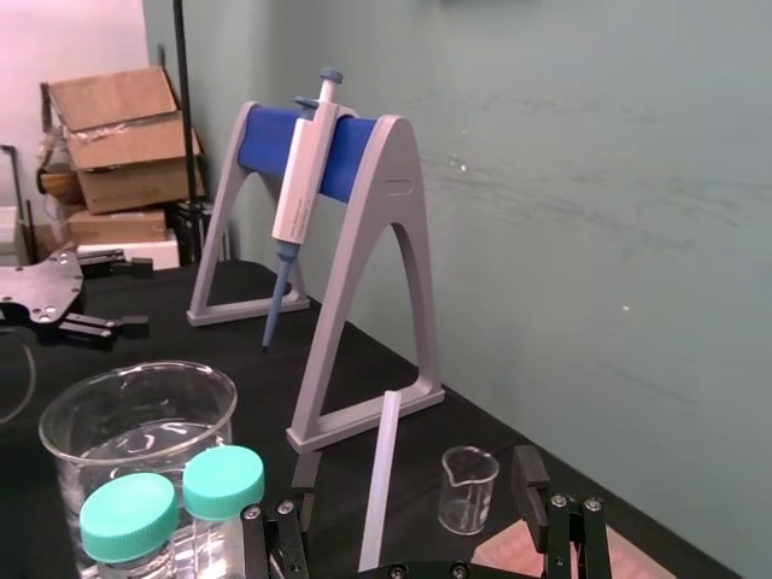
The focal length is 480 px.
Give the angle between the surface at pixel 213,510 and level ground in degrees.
88
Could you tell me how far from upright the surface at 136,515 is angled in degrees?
89
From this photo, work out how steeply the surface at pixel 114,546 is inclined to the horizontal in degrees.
86
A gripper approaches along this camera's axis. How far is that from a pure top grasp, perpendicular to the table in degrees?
69
